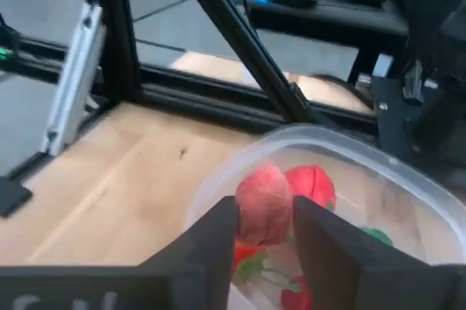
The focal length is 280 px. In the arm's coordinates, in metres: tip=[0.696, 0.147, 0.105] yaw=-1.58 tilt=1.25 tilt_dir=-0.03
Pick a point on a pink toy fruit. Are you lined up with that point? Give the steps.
Pink toy fruit: pixel (264, 197)
Spot straight below the gripper: (267, 204)
Offset right in the image ≈ -0.003 m
Offset up in the image ≈ -0.003 m
Image right, in the arm's axes = (cos(yaw), sin(yaw)) = (cos(-1.58), sin(-1.58)) = (-0.009, -1.000)
Image up, in the arm's axes = (-sin(yaw), cos(yaw)) = (1.000, -0.009)
Move = offset right × image right + offset up × image up = -0.003 × (-0.009, -1.000) + (-0.003) × (1.000, -0.009) = (-0.003, 0.003) m
New position = tip + move = (0.696, 0.147) + (-0.003, 0.003) = (0.693, 0.150) m
Distance to move = √((-0.003)² + 0.003²) = 0.004 m
Lined up (within 0.02 m)? 0.004 < 0.02, so yes
